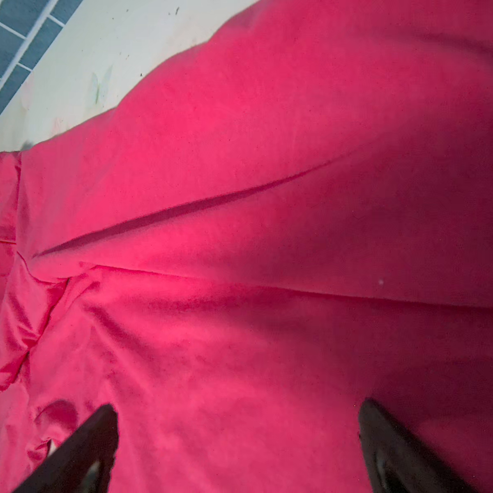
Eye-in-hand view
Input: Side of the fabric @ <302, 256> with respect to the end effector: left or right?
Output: The fabric @ <302, 256>? right.
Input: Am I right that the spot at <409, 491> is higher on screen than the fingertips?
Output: No.
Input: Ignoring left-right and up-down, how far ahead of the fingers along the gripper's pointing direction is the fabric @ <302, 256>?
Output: About 0.036m, forward only.
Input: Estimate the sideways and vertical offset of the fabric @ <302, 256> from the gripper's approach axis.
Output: Go 0.029m to the right and 0.038m up.
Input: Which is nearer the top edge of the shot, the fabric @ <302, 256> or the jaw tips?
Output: The fabric @ <302, 256> is closer to the top edge than the jaw tips.
